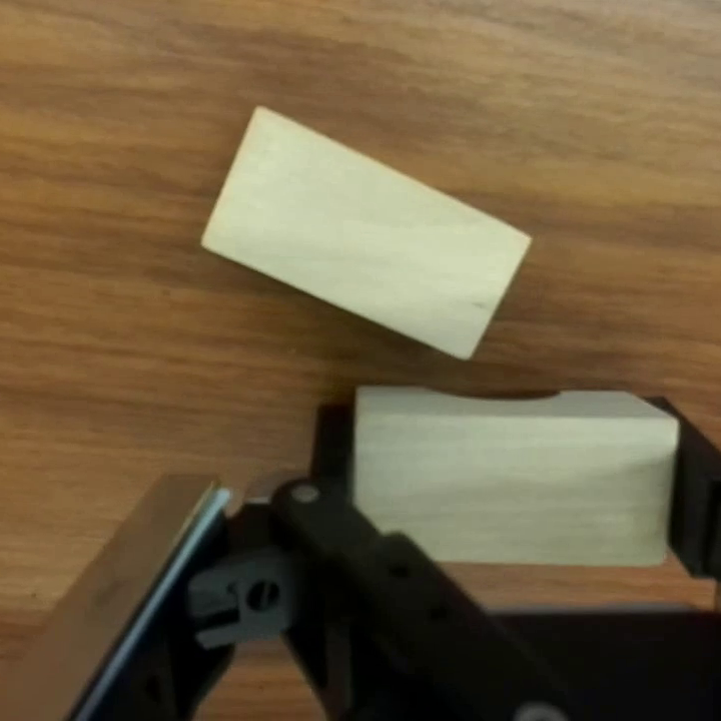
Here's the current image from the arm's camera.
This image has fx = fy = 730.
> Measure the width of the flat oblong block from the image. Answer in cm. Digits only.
3.0
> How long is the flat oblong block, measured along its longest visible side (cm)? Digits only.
6.2
